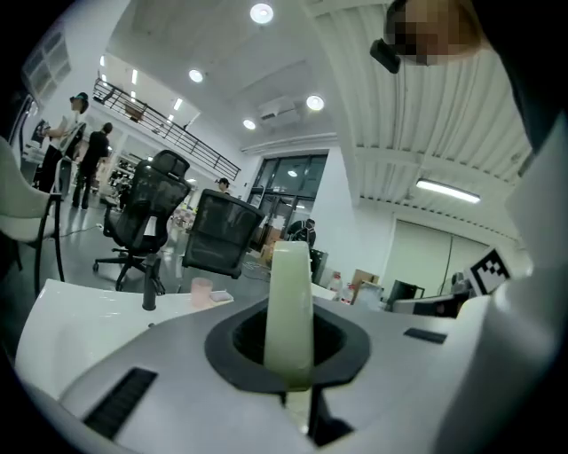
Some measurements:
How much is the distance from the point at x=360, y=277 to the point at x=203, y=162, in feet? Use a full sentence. Going straight from the point at x=360, y=277 to the point at x=203, y=162 covers 23.5 ft.
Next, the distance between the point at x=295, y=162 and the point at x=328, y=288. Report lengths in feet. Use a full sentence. The distance separating the point at x=295, y=162 and the point at x=328, y=288 is roughly 17.0 ft.
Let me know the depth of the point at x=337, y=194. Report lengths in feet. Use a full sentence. The distance from the camera to the point at x=337, y=194 is 12.7 ft.
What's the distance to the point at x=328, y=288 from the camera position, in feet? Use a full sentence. The distance between the lens and the point at x=328, y=288 is 9.3 ft.
